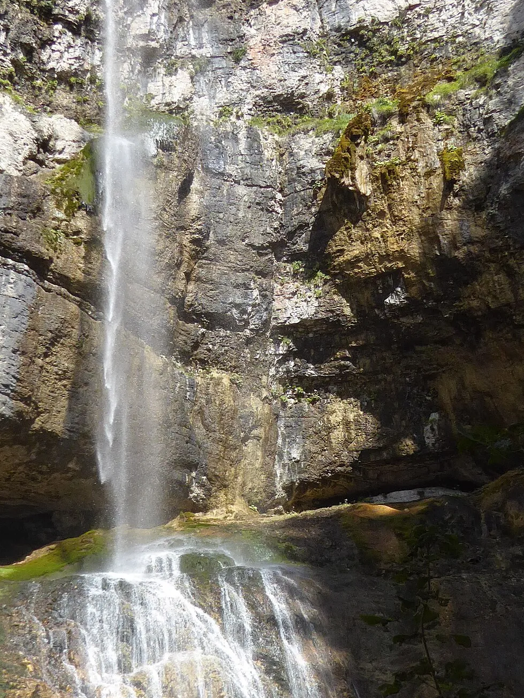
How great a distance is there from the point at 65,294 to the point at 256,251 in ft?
15.1

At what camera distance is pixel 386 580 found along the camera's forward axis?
45.6 ft

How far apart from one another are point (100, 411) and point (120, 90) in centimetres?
795

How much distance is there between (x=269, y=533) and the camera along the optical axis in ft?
50.4

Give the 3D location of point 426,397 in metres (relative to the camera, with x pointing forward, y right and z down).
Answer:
(17.54, 2.91, 0.90)

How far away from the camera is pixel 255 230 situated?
1942cm

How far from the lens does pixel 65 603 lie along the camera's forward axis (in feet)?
40.3

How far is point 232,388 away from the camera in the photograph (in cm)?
1825

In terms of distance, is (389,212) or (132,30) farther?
(132,30)

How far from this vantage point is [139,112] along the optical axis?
66.9 feet

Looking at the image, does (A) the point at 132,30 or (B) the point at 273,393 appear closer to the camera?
(B) the point at 273,393

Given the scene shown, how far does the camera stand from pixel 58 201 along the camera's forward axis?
1661 centimetres

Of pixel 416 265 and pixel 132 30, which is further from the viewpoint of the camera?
pixel 132 30

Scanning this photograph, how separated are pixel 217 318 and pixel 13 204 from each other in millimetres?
4635

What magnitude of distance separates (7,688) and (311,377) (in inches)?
364

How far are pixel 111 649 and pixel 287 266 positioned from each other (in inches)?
375

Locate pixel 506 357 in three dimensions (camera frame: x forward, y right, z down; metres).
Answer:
(16.86, 4.13, 0.17)

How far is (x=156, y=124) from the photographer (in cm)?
2003

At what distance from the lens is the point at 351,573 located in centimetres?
1406

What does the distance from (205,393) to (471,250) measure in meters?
5.36

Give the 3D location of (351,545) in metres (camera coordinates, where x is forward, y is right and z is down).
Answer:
(14.73, 1.36, 3.02)
